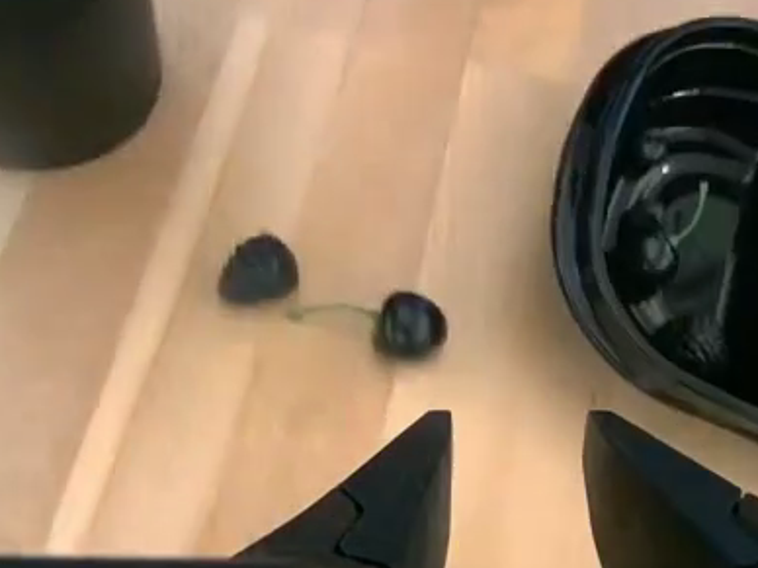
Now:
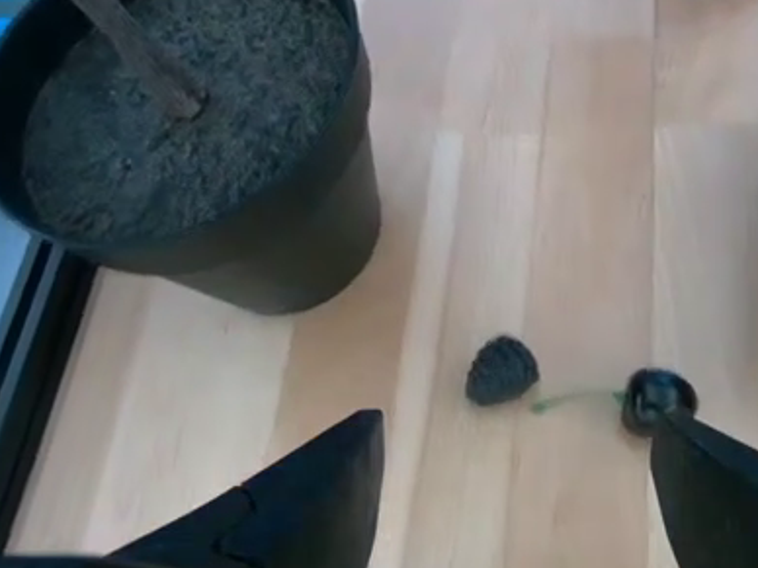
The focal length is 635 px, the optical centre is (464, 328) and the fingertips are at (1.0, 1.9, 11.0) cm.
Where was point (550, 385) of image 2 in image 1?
[311, 295]
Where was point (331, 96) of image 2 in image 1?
out of view
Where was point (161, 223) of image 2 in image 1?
out of view
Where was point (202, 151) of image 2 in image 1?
out of view
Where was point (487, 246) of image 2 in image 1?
[272, 143]
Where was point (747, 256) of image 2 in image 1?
[524, 207]
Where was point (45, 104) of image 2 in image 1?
out of view
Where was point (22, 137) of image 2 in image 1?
out of view
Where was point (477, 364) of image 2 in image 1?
[234, 260]
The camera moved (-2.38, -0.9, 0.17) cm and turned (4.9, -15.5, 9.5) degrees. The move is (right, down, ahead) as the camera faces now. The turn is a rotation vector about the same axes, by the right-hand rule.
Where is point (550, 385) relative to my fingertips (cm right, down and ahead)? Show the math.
Match in image 1: (311, 295)
Lens distortion: small
Corrected for the turn = (311, 295) rotated by (-4.9, 15.5, -9.5) degrees = (486, 361)
Parallax in x = 486 - 550 = -64 px
Pixels from centre = 486 - 464 = 22 px
Depth = (focal length * move right - pixels from centre * move ahead) / parallax = (635 * (-2.38) - 22 * 0.17) / (-64) = (-1511.3 - 3.74) / (-64) = -1515.04 / (-64) = 23.7 cm
Right of the camera = (x - centre x) * depth / focal length = (550 - 464) * 23.7 / 635 = 3.2 cm
Down from the camera = (y - centre y) * depth / focal length = (385 - 328) * 23.7 / 635 = 2.1 cm
Offset = (right, down, depth) - fingertips = (3.2, 2.1, 23.7) - (1.0, 1.9, 11.0) = (2.2, 0.2, 12.7) cm
Between the fingers? no
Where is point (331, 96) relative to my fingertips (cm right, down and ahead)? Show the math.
Match in image 1: out of view, so can't triangulate
Depth by eye ~ 18.4 cm
Right of the camera = (x - centre x) * depth / focal length = (331 - 464) * 18.4 / 635 = -3.9 cm
Down from the camera = (y - centre y) * depth / focal length = (96 - 328) * 18.4 / 635 = -6.7 cm
Offset = (right, down, depth) - fingertips = (-3.9, -6.7, 18.4) - (1.0, 1.9, 11.0) = (-4.9, -8.6, 7.4) cm
Between the fingers? no
